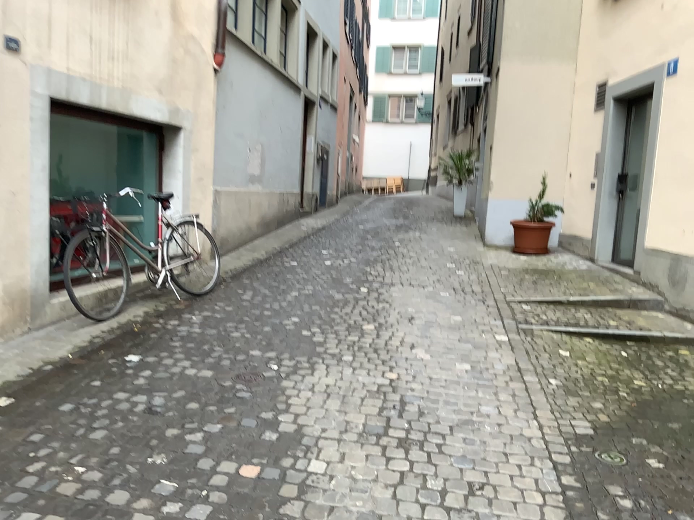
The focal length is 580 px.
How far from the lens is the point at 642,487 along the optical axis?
8.18 ft

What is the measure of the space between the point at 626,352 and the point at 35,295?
14.1 feet

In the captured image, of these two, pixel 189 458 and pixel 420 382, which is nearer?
pixel 189 458

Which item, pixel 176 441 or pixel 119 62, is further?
pixel 119 62

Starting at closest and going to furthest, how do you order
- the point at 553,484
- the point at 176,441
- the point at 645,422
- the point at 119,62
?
the point at 553,484
the point at 176,441
the point at 645,422
the point at 119,62

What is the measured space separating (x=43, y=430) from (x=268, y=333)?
183 cm

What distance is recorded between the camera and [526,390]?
11.4ft

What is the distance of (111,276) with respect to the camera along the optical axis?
4477 mm

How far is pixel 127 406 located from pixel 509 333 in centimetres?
292

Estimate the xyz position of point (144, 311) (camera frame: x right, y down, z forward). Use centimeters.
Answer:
(-159, 41, 464)

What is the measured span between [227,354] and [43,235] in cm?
152

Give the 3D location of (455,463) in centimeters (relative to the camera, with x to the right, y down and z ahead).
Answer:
(51, 92, 261)

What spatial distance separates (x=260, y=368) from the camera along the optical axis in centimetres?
360

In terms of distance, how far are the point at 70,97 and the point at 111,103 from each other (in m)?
0.41

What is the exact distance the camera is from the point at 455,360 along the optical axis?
3900 millimetres

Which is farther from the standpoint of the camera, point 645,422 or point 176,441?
point 645,422

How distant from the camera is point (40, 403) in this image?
2.97 m

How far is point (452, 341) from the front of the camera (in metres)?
4.30

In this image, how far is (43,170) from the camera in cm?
389

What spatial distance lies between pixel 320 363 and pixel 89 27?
9.86ft

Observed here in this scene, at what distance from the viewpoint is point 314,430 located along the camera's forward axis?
2.84 m

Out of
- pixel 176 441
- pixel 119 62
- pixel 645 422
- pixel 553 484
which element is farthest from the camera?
pixel 119 62

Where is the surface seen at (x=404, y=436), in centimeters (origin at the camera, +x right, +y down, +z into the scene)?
(31, 86, 283)
